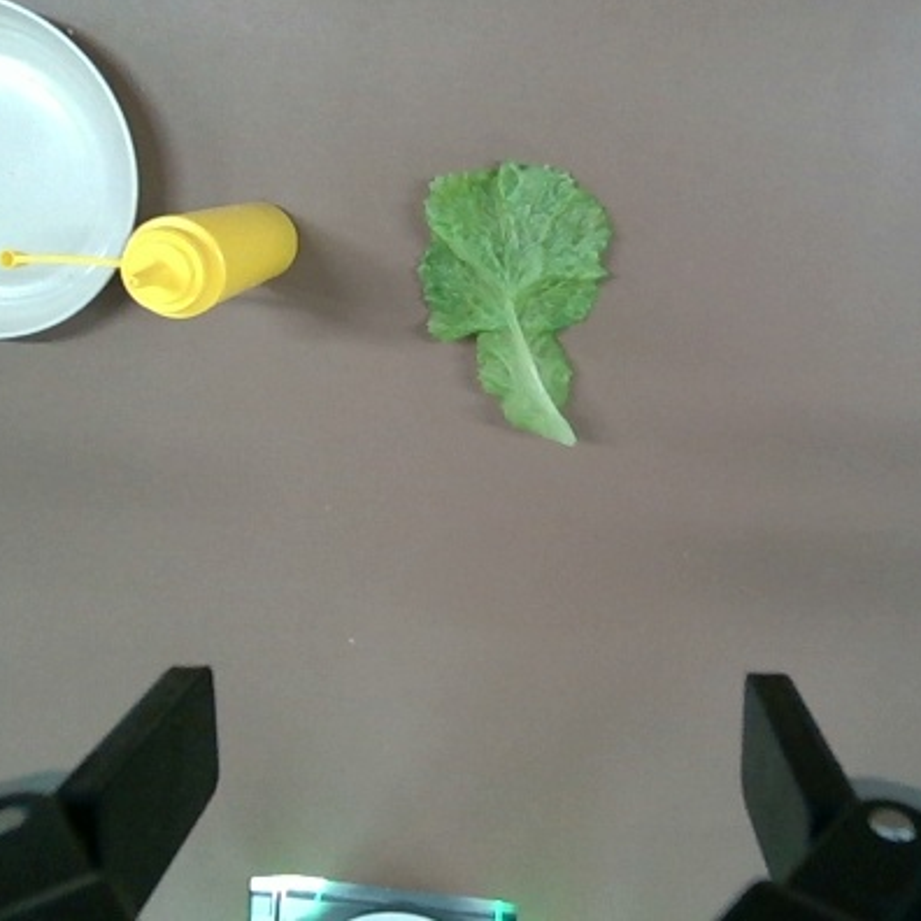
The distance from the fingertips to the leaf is 39.1 cm.
